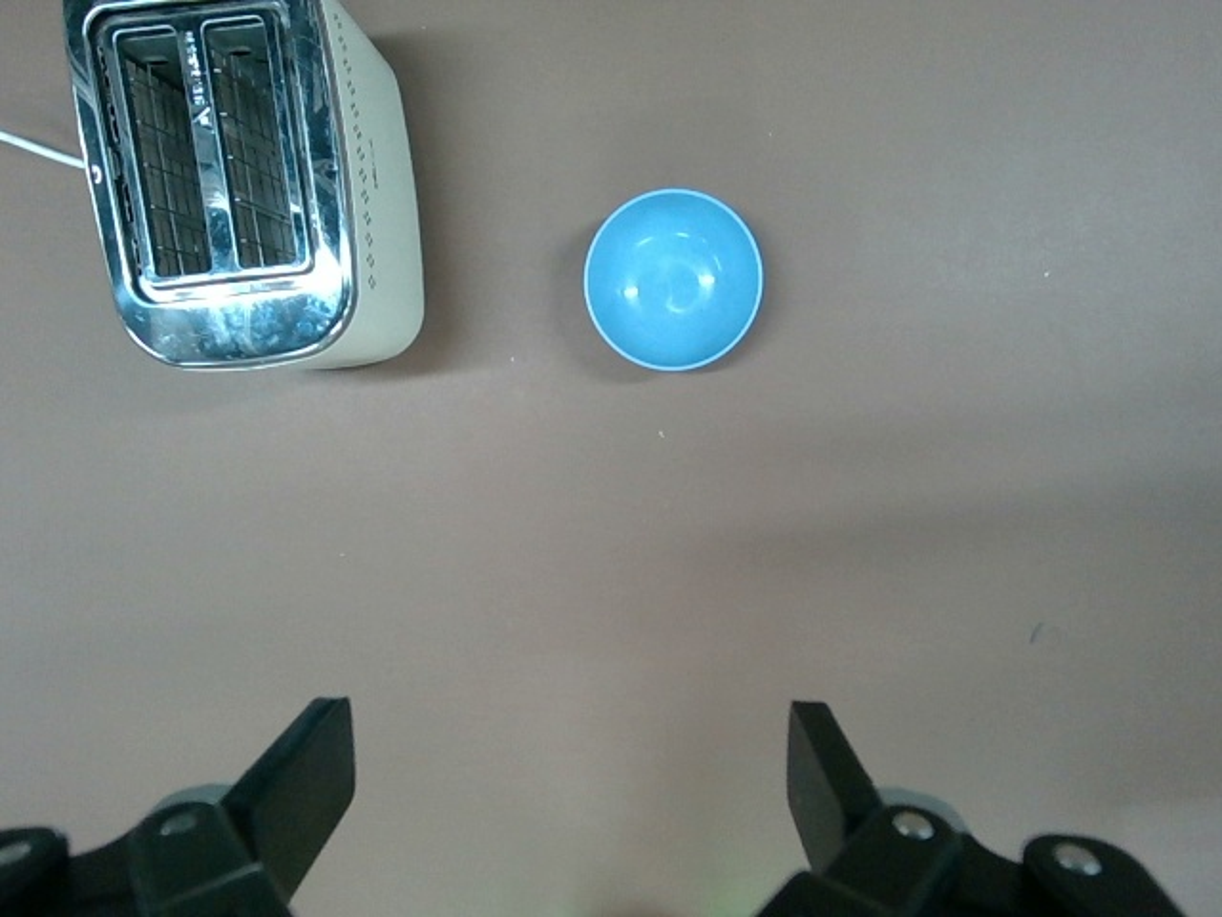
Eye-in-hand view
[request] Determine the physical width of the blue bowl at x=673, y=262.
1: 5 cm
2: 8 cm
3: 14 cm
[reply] 3: 14 cm
